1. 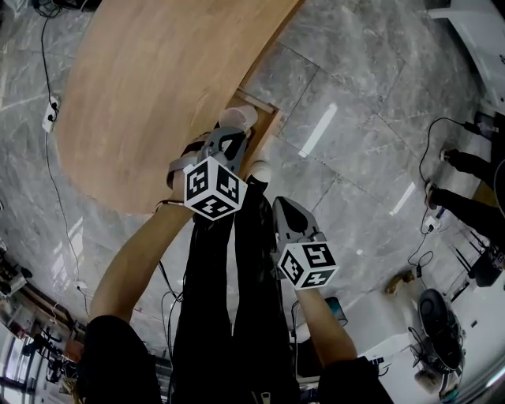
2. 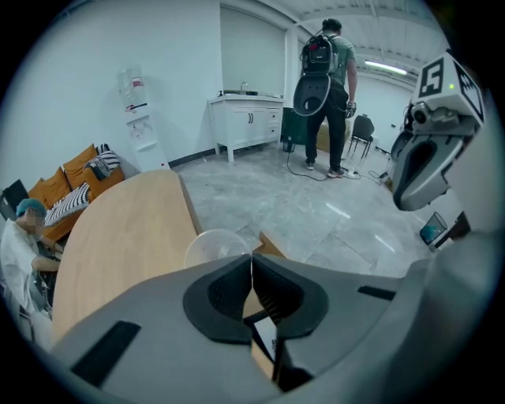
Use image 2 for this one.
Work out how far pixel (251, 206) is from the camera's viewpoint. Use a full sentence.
The distance between the lens and pixel (251, 206) is 0.88m.
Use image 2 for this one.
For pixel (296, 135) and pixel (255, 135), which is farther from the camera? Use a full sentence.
Of pixel (296, 135) and pixel (255, 135), the one with the larger depth is pixel (296, 135).
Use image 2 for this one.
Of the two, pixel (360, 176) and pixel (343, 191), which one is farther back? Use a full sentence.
Of pixel (360, 176) and pixel (343, 191), the camera is farther from pixel (360, 176).
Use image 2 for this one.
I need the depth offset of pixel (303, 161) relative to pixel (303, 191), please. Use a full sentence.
The depth of pixel (303, 161) minus the depth of pixel (303, 191) comes out to 0.47m.
